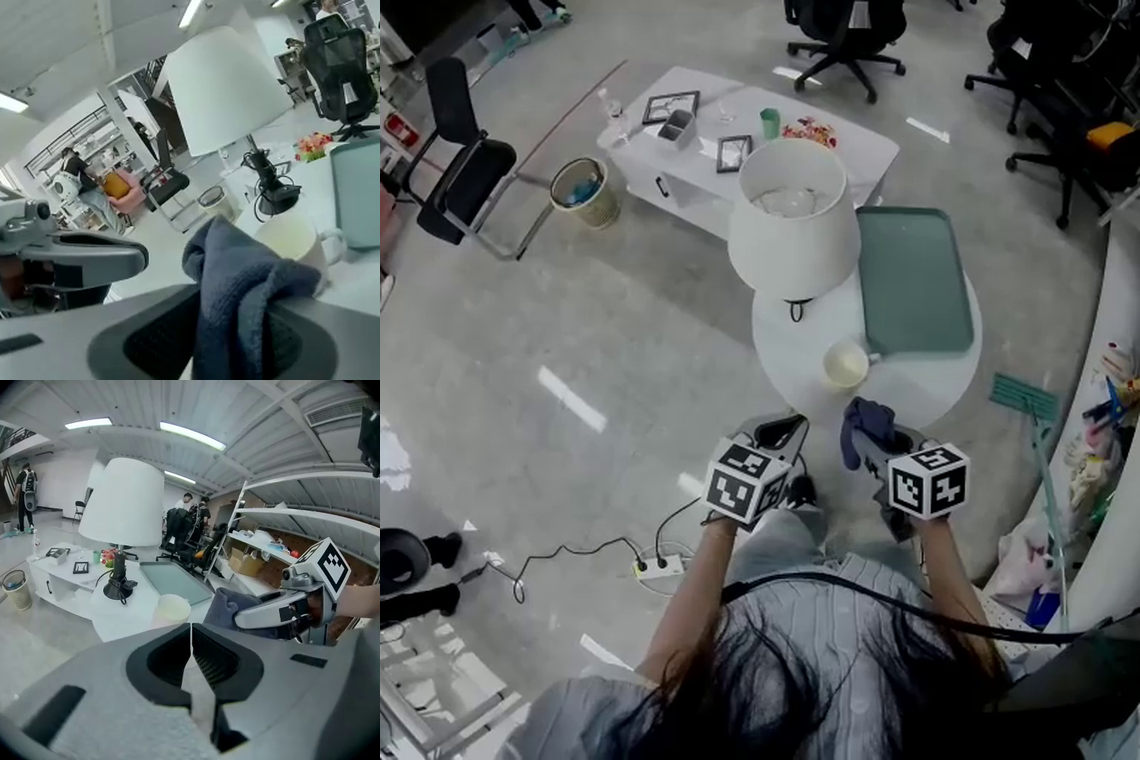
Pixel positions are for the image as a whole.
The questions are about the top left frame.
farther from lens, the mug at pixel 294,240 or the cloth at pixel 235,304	the mug
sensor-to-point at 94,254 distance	5.4 inches
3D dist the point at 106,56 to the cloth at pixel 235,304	159.0 inches
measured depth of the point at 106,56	112.6 inches
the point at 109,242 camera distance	6.2 inches
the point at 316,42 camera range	35.9 inches
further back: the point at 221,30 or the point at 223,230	the point at 221,30
